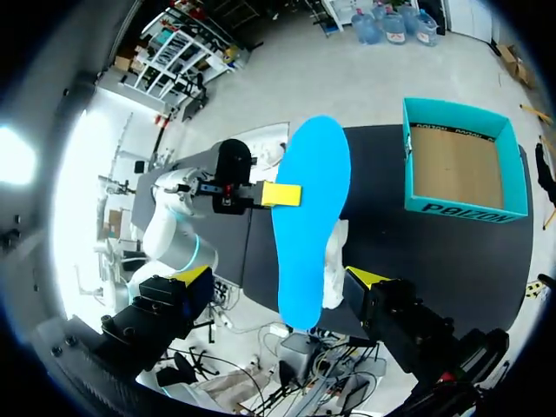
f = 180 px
Q: distance between the spot at column 383, row 224 and the spot at column 156, row 150? (in inches) Number only.
Answer: 206.5
What's the camera depth reading for the spot at column 144, row 202? (in inches) Number only.
Answer: 66.9
The spot at column 163, row 283 vs the spot at column 383, row 224, which is nearer the lens?
Answer: spot at column 163, row 283
Could you estimate how far the spot at column 216, row 339 is from the camera? (in inches) Number only.
Answer: 70.8
Judging by depth only, is the spot at column 368, row 216 nearer to the viewer than the spot at column 324, row 231? (Y/N)
Answer: N
What's the camera's distance to the spot at column 156, row 150? (in inches) Number only.
Answer: 156.6
